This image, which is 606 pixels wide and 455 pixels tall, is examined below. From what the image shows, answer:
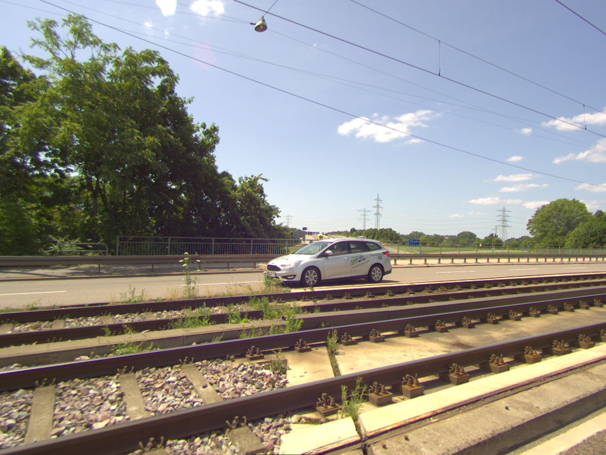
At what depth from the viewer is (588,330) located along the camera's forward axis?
591 centimetres

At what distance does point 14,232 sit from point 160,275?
24.8 feet

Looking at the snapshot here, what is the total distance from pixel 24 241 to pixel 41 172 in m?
9.66

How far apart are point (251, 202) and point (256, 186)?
1040mm

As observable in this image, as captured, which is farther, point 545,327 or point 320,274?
point 320,274

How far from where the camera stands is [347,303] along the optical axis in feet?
23.7

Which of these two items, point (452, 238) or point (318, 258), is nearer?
point (318, 258)

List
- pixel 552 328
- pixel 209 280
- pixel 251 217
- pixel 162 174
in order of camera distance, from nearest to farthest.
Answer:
pixel 552 328 < pixel 209 280 < pixel 162 174 < pixel 251 217

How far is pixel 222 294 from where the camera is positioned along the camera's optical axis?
828 centimetres

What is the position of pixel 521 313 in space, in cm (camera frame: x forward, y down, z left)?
(767, 165, -437)

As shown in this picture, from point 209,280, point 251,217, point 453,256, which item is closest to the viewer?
point 209,280

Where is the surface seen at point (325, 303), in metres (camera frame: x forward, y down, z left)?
(6.91, 1.35, -0.42)

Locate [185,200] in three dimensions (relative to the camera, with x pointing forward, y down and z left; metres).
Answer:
(28.19, -1.95, 9.06)

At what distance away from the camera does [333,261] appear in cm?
1169

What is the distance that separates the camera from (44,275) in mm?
12600

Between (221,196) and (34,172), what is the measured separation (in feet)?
40.4

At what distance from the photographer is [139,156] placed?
16.7m

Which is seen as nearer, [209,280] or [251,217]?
[209,280]

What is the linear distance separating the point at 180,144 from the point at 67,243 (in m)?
6.92

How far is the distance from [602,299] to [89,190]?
85.8ft

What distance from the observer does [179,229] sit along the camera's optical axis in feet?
76.8

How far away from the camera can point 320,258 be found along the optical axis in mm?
11724

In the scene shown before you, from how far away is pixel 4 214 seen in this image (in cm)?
1534
